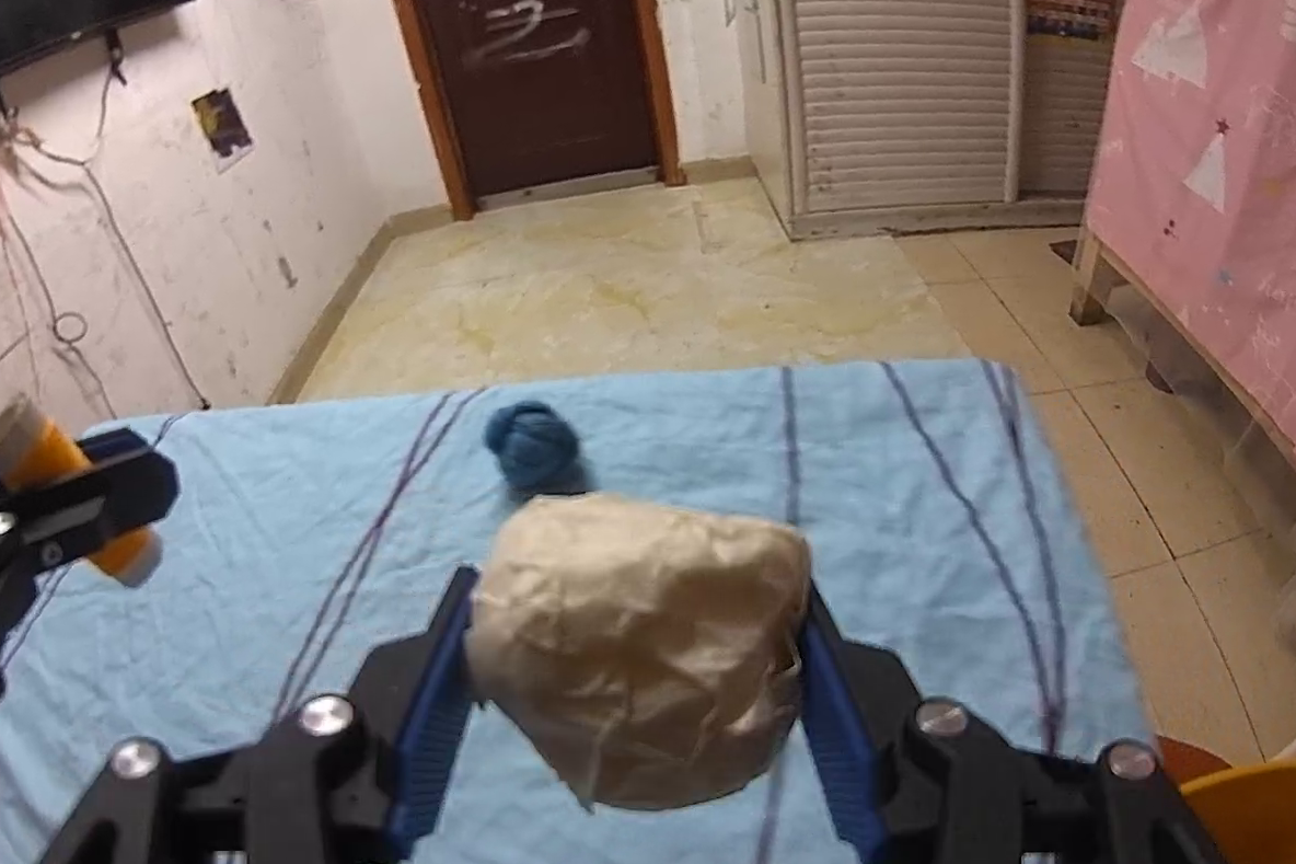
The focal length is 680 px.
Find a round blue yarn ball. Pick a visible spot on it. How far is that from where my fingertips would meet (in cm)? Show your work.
Where the fingertips would meet: at (637, 615), depth ≈ 12.9 cm
Round blue yarn ball: at (532, 442), depth ≈ 25.5 cm
Ahead = object depth − fingertip depth = 25.5 − 12.9 = 12.6 cm
Right of the fingertips ≈ -3.9 cm
Down from the fingertips ≈ -3.1 cm
Total distance = √(ahead² + right² + down²) = √(12.6² + (-3.9)² + (-3.1)²) = 13.5 cm
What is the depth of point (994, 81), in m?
1.57
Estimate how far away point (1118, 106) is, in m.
1.07
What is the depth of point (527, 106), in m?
2.27
